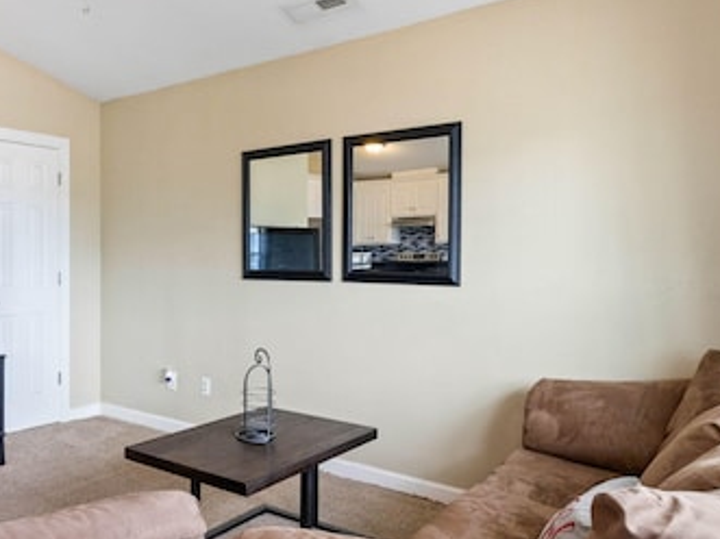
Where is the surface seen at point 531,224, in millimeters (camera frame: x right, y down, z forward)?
(764, -205, 3238)

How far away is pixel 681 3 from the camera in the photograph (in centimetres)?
297

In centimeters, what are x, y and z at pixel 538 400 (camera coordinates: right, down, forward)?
(72, 56, 293)

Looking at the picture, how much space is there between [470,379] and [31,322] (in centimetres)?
299

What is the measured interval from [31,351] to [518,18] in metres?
3.64

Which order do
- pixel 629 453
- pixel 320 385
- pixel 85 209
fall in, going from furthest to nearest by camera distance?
pixel 85 209 > pixel 320 385 > pixel 629 453

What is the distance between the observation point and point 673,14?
9.78 feet

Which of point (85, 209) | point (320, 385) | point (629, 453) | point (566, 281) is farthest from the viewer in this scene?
point (85, 209)

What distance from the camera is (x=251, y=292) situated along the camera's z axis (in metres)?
4.06

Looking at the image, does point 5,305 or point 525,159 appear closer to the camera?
point 525,159

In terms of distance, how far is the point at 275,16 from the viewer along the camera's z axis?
348cm

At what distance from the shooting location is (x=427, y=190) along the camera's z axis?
3453 millimetres

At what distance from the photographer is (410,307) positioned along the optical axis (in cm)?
353

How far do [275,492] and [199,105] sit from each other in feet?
8.42

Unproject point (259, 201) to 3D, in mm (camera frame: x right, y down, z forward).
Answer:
(-647, -432, 4017)

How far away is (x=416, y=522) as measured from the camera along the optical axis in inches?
123

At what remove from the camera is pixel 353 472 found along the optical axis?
3672mm

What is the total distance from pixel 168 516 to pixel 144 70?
143 inches

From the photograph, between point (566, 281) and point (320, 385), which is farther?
point (320, 385)

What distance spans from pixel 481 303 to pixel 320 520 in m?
1.31

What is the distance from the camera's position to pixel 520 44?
326 centimetres

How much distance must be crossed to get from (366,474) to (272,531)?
2.51 m
